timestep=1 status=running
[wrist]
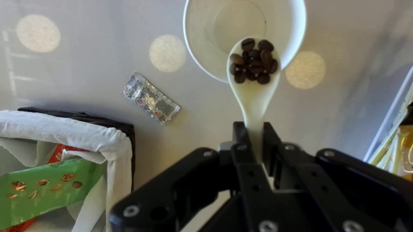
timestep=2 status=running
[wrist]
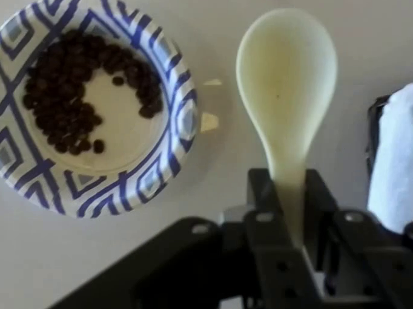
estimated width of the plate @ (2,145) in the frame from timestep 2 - 0.149m
